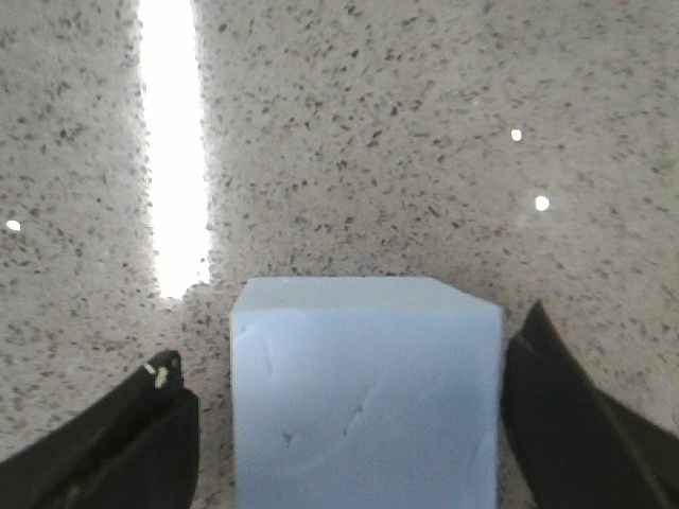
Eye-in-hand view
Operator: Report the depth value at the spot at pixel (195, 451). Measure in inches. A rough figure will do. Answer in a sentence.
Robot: In camera coordinates, the spot at pixel (195, 451) has a depth of 5 inches.
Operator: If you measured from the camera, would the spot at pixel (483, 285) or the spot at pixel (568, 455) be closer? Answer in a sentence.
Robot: Looking at the spot at pixel (483, 285) and the spot at pixel (568, 455), what sits nearer the lens is the spot at pixel (568, 455).
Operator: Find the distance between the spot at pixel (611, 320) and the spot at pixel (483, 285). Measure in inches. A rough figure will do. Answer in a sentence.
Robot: Taking depth into account, the spot at pixel (611, 320) and the spot at pixel (483, 285) are 2 inches apart.
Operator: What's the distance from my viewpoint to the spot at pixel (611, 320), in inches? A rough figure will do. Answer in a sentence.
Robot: The distance between the lens and the spot at pixel (611, 320) is 7 inches.
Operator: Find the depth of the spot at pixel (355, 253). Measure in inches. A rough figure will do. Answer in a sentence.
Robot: Relative to the camera, the spot at pixel (355, 253) sits at a depth of 7 inches.
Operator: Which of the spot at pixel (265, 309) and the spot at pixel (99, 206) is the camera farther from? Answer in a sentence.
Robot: Between the spot at pixel (265, 309) and the spot at pixel (99, 206), the greater distance from the camera belongs to the spot at pixel (99, 206).
